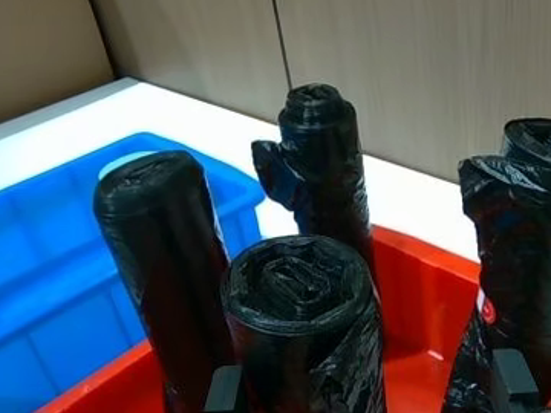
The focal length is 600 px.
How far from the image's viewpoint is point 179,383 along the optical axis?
0.269 meters

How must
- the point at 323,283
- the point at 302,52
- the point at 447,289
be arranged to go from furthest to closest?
the point at 302,52 > the point at 447,289 > the point at 323,283

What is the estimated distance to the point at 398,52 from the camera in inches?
19.15

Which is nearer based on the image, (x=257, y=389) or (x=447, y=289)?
(x=257, y=389)

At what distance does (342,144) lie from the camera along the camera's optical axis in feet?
0.912

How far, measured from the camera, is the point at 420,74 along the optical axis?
1.574 feet

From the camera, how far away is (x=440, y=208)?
1.573 feet

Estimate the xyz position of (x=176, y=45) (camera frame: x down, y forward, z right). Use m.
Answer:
(-0.201, 0.763, -0.121)

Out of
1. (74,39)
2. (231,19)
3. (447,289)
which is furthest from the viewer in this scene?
(74,39)

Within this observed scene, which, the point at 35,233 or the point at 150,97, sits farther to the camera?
the point at 150,97

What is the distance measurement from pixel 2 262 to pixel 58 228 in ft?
0.152

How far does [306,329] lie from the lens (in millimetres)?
151

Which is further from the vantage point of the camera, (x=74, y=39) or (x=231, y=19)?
(x=74, y=39)

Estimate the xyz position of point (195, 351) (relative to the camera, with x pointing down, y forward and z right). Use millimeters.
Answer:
(60, 259, -33)

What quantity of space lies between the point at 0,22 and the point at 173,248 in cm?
70.5

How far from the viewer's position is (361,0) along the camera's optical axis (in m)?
0.493

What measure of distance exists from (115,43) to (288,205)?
675 millimetres

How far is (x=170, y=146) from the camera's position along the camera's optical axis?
0.493m

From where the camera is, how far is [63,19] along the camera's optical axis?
862mm

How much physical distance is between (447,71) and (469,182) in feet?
0.871

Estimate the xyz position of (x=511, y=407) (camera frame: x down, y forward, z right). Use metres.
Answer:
(0.048, 0.140, 0.057)

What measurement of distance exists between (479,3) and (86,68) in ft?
2.132

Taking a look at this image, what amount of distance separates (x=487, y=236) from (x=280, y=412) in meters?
0.106
